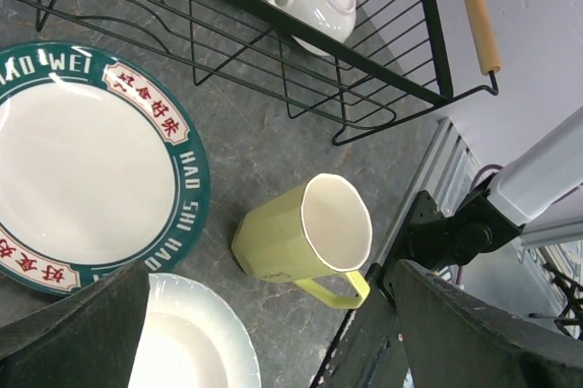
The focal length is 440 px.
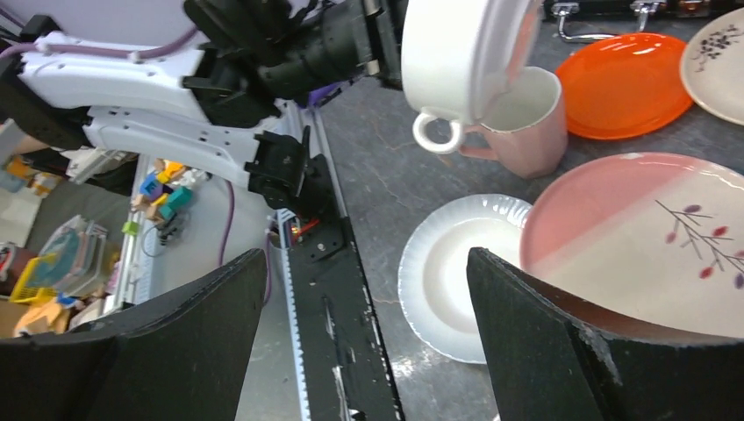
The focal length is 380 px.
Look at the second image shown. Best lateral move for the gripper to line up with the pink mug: right.
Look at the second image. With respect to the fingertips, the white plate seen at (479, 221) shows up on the right side of the frame.
